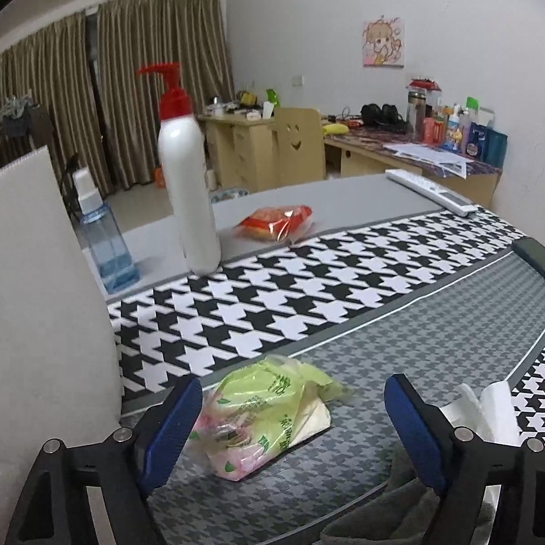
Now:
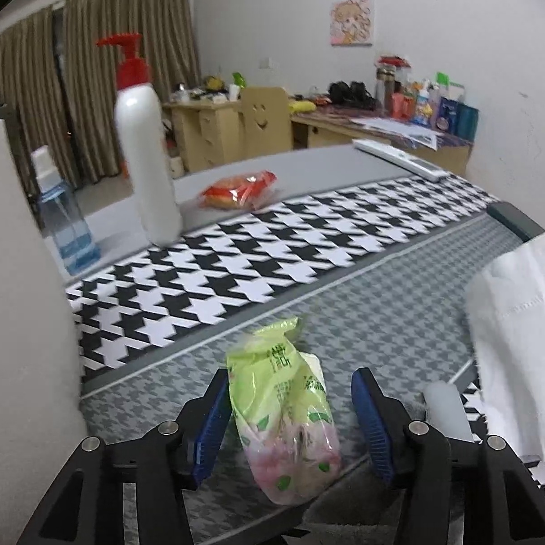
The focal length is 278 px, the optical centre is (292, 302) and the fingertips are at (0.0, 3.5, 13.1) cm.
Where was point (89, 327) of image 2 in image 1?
[129, 349]
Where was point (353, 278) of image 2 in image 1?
[381, 319]
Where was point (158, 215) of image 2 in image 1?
[199, 245]
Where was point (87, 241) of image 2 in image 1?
[126, 262]
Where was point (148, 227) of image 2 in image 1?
[188, 255]
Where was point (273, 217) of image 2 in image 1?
[309, 253]
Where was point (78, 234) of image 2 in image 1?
[117, 252]
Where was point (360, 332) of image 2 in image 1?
[385, 373]
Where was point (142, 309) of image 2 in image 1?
[182, 337]
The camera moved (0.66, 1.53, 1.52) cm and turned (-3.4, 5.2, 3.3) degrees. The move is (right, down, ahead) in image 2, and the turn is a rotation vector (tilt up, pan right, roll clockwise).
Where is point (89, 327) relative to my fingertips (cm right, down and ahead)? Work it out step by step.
In image 1: (129, 349)
Lens distortion: too large to triangulate
Depth ~ 16.6 cm
Right of the camera ~ -15.1 cm
Down from the camera ~ 1.9 cm
From the fingertips = (right, down, depth) - fingertips = (-15.1, 1.9, 16.6) - (0.0, 3.5, 13.1) = (-15.1, -1.6, 3.5) cm
Between the fingers? no
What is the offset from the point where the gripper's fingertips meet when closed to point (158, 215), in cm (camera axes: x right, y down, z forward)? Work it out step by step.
In image 1: (199, 245)
Lens distortion: too large to triangulate
Depth ~ 20.8 cm
Right of the camera ~ -11.4 cm
Down from the camera ~ -7.4 cm
From the fingertips = (right, down, depth) - fingertips = (-11.4, -7.4, 20.8) - (0.0, 3.5, 13.1) = (-11.4, -10.9, 7.7) cm
Between the fingers? no
